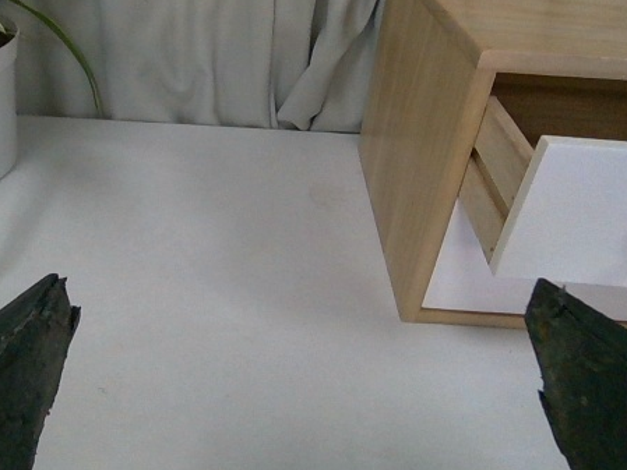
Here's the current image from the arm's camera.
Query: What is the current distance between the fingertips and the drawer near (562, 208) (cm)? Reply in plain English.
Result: From the fingertips, the distance to the drawer comes to 20.4 cm.
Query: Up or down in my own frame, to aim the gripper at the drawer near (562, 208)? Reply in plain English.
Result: To aim directly at the drawer near (562, 208), the end effector must shift, in its own frame, down.
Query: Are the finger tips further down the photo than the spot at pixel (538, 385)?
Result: No.
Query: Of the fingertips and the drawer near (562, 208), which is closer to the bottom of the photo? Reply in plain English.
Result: The fingertips are nearer the bottom of the photo than the drawer near (562, 208).
